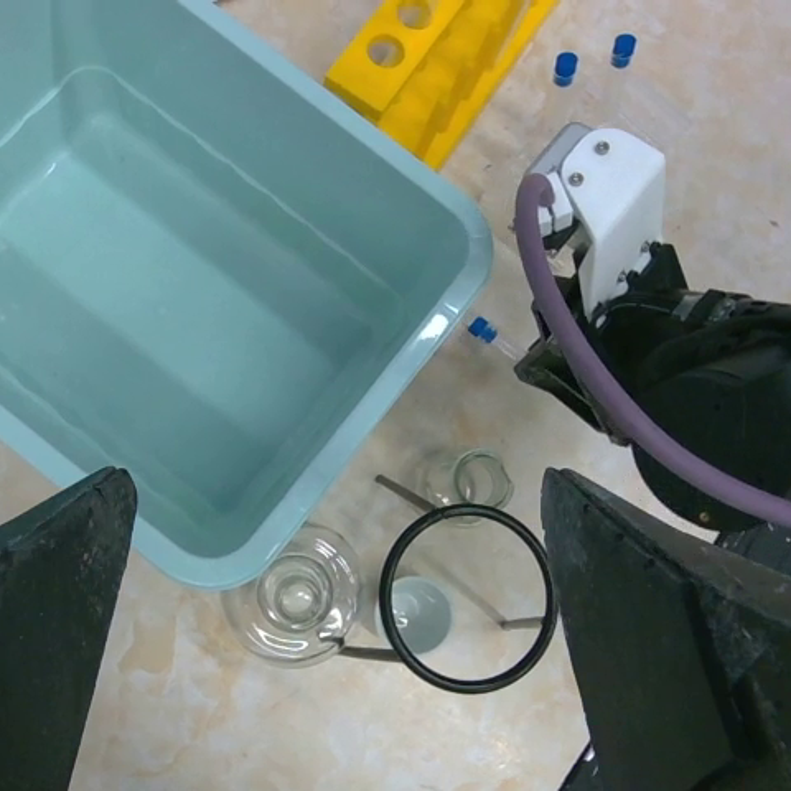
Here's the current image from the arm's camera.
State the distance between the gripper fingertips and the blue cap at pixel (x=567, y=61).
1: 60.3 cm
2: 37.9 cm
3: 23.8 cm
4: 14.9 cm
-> 2
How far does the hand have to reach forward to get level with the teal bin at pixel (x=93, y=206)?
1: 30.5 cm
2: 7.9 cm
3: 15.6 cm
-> 1
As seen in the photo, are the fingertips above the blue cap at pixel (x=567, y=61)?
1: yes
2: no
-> 2
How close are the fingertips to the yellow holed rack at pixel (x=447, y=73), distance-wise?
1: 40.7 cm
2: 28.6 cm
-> 1
